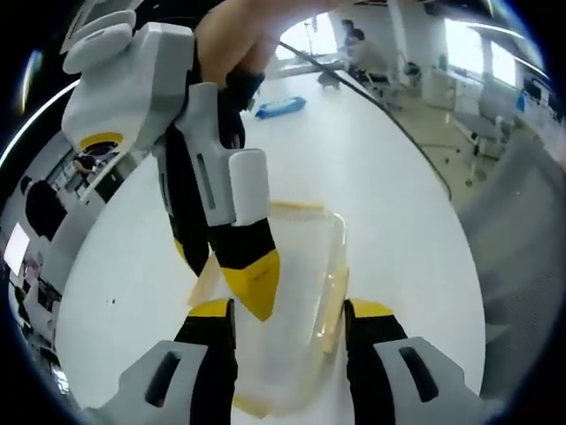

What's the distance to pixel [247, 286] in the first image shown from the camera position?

roughly 88 mm

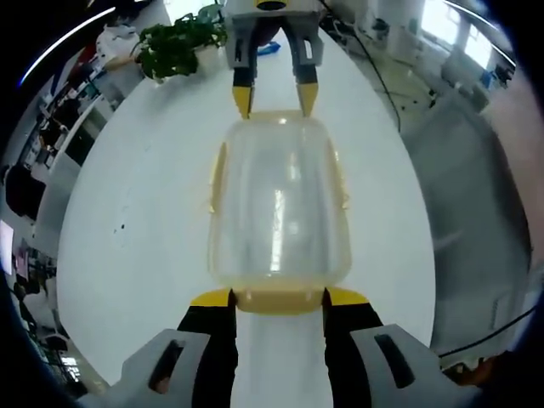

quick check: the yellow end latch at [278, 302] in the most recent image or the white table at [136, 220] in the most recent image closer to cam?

the yellow end latch

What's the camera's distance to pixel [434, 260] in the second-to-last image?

roughly 165 mm

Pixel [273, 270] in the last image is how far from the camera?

roughly 188 mm

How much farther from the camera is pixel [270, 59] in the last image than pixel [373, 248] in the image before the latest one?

286 mm

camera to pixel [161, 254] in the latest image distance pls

roughly 254 mm

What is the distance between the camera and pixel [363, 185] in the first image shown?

roughly 270 mm

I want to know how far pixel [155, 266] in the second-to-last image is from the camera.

roughly 254 mm

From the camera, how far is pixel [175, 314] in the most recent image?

roughly 212 mm

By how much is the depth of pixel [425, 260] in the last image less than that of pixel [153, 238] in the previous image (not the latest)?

104 mm

